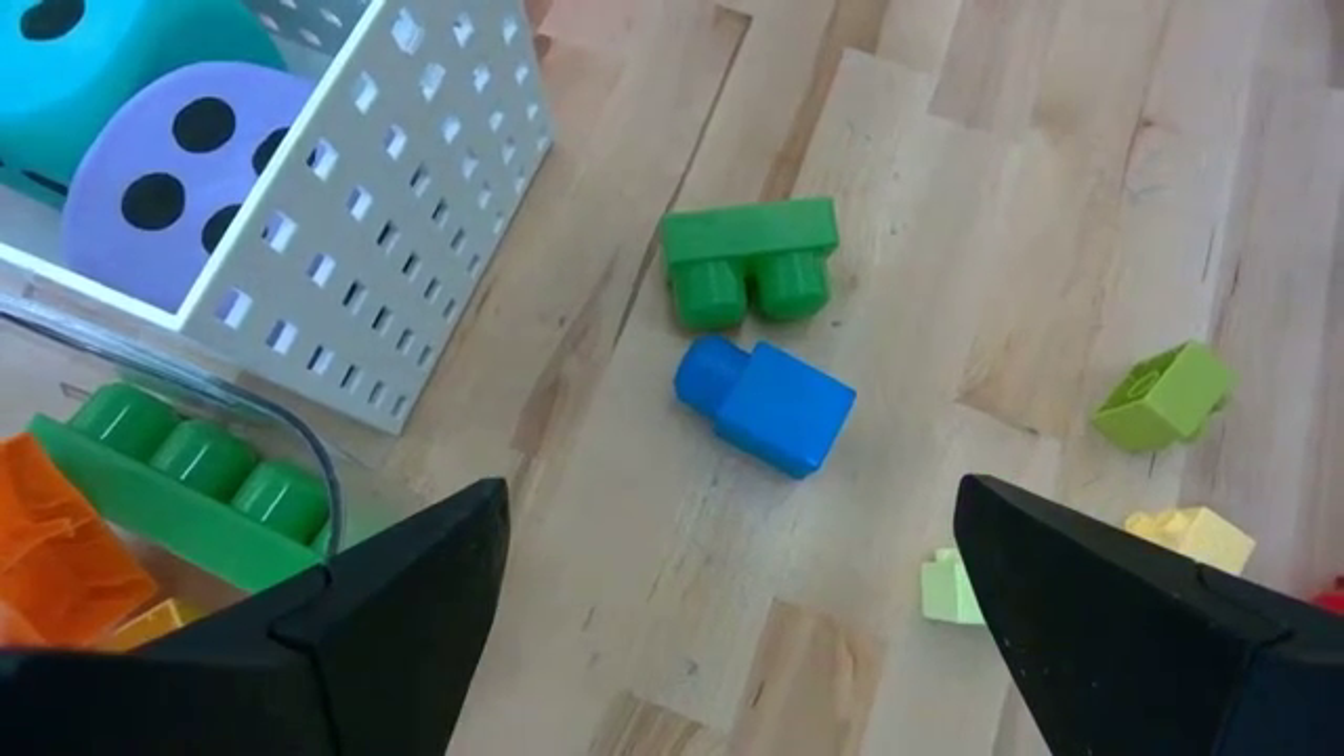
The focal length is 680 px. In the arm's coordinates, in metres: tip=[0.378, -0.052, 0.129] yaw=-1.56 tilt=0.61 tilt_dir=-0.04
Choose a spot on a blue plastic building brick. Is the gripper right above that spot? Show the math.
Blue plastic building brick: pixel (778, 406)
Going straight down, the gripper lands at: (693, 539)
Offset right in the image ≈ 0.026 m
Offset up in the image ≈ 0.043 m
Image right, in the arm's axes = (cos(yaw), sin(yaw)) = (cos(-1.56), sin(-1.56)) = (0.011, -1.000)
Image up, in the arm's axes = (-sin(yaw), cos(yaw)) = (1.000, 0.011)
Move = offset right · image right + offset up · image up = 0.026 · (0.011, -1.000) + 0.043 · (1.000, 0.011) = (0.043, -0.026) m
Goal = tip + move = (0.378, -0.052) + (0.043, -0.026) = (0.421, -0.078) m
Distance to move = √(0.043² + (-0.026)²) = 0.050 m
Lined up (within 0.02 m)? 0.050 ≥ 0.02, so no
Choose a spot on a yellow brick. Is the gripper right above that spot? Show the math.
Yellow brick: pixel (1191, 532)
Going straight down, the gripper lands at: (693, 539)
Offset right in the image ≈ 0.163 m
Offset up in the image ≈ 0.000 m
Image right, in the arm's axes = (cos(yaw), sin(yaw)) = (cos(-1.56), sin(-1.56)) = (0.011, -1.000)
Image up, in the arm's axes = (-sin(yaw), cos(yaw)) = (1.000, 0.011)
Move = offset right · image right + offset up · image up = 0.163 · (0.011, -1.000) + 0.000 · (1.000, 0.011) = (0.002, -0.163) m
Goal = tip + move = (0.378, -0.052) + (0.002, -0.163) = (0.380, -0.215) m
Distance to move = √(0.002² + (-0.163)²) = 0.163 m
Lined up (within 0.02 m)? 0.163 ≥ 0.02, so no
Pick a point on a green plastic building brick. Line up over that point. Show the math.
Green plastic building brick: pixel (1172, 389)
Going straight down, the gripper lands at: (693, 539)
Offset right in the image ≈ 0.165 m
Offset up in the image ≈ 0.049 m
Image right, in the arm's axes = (cos(yaw), sin(yaw)) = (cos(-1.56), sin(-1.56)) = (0.011, -1.000)
Image up, in the arm's axes = (-sin(yaw), cos(yaw)) = (1.000, 0.011)
Move = offset right · image right + offset up · image up = 0.165 · (0.011, -1.000) + 0.049 · (1.000, 0.011) = (0.051, -0.164) m
Goal = tip + move = (0.378, -0.052) + (0.051, -0.164) = (0.429, -0.216) m
Distance to move = √(0.051² + (-0.164)²) = 0.172 m
Lined up to begin with (within 0.02 m)? 0.172 ≥ 0.02, so no
